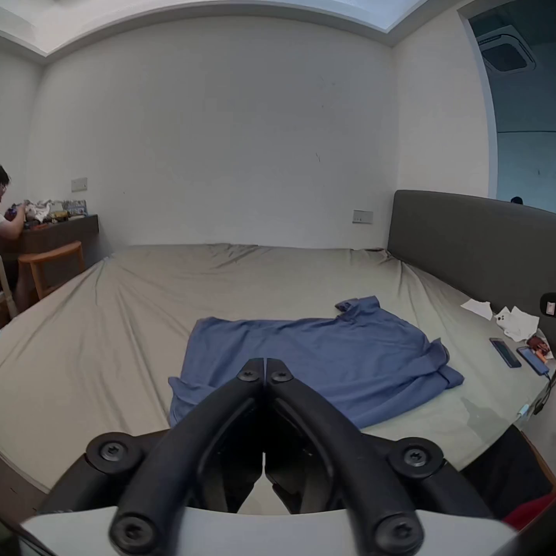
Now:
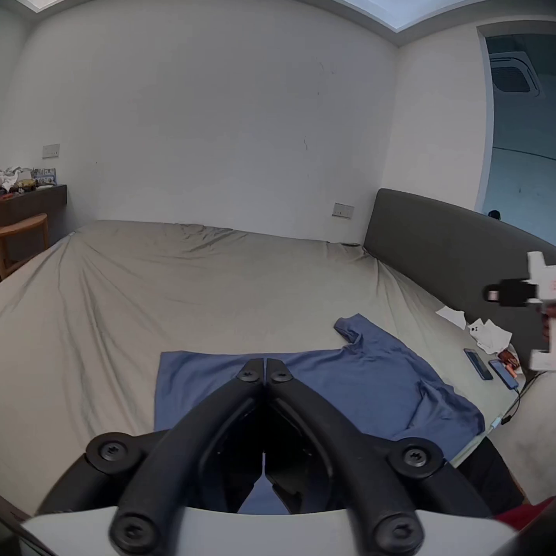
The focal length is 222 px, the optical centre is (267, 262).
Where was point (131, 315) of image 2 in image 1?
[164, 322]
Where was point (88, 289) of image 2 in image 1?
[124, 303]
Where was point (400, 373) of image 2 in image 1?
[420, 365]
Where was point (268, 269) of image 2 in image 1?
[291, 278]
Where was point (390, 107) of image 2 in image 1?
[395, 108]
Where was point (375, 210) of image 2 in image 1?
[394, 212]
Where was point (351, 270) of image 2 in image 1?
[373, 274]
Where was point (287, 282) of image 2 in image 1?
[309, 288]
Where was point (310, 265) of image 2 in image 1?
[332, 272]
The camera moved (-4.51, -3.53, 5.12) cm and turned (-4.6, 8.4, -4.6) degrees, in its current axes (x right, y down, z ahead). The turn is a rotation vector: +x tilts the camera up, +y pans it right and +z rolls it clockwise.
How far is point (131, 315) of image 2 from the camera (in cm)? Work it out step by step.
Same point in image 1: (164, 322)
Lens distortion: too large to triangulate
Depth ≈ 50.9 cm
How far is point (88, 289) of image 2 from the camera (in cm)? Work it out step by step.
Same point in image 1: (124, 303)
Lens distortion: too large to triangulate
Depth ≈ 54.6 cm
